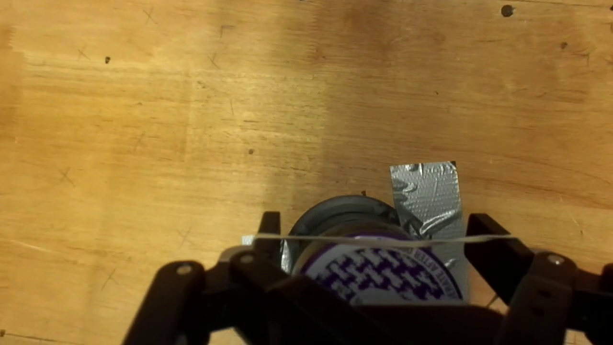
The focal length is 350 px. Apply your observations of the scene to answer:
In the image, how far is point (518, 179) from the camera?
25.8cm

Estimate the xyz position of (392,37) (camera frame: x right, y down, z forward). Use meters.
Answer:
(0.065, -0.106, 0.272)

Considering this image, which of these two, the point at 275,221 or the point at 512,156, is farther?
the point at 512,156

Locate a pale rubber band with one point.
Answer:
[382,241]

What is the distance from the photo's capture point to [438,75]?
0.27 meters

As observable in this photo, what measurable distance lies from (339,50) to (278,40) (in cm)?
4.9

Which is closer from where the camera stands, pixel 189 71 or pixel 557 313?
pixel 557 313

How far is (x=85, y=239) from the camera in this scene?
0.911ft

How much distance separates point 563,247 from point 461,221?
72mm

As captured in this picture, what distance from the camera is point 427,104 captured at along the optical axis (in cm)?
26.7

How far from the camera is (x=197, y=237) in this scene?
0.27 meters

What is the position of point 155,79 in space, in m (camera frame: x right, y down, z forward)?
(-0.123, -0.077, 0.284)

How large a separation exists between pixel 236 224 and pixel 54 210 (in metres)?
0.15

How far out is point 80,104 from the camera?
0.29 m

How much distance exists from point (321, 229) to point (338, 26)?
6.22 inches

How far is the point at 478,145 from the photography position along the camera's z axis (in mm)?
262

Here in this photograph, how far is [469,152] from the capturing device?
26.2cm

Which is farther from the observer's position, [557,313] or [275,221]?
[275,221]
